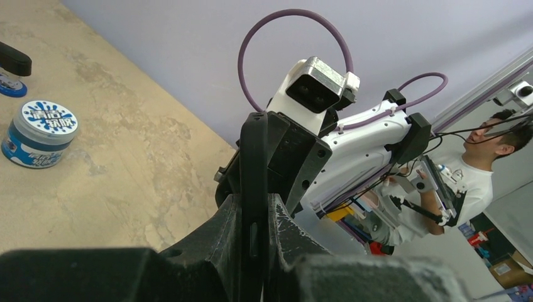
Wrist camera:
Q: What length does the blue-lidded jar at pixel <43, 127> have? Roughly is fine.
A: 9 cm
Q: How far does the blue-lidded jar at pixel <43, 127> lie from the point of view of this shot? Roughly is fine.
A: 33 cm
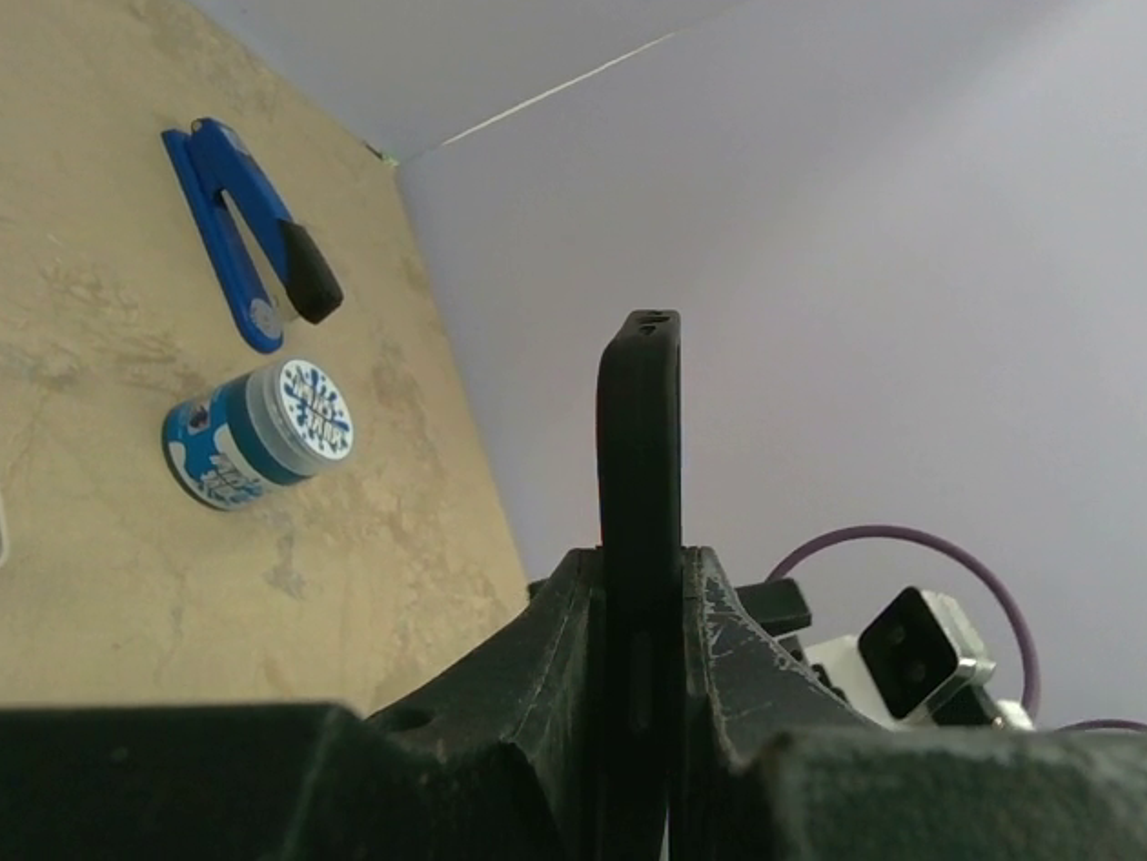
Q: How far does the blue-lidded jar at pixel <255, 434> lie from the point of view of this shot? Roughly is fine.
A: 39 cm
